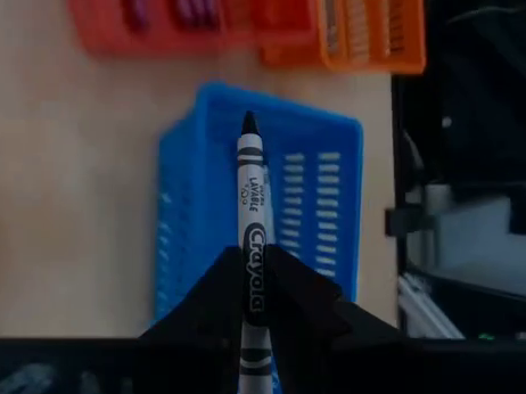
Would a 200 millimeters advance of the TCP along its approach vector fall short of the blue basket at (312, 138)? No.
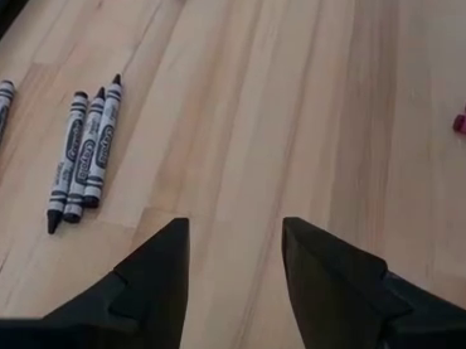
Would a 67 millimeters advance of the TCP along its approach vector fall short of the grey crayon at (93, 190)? Yes.
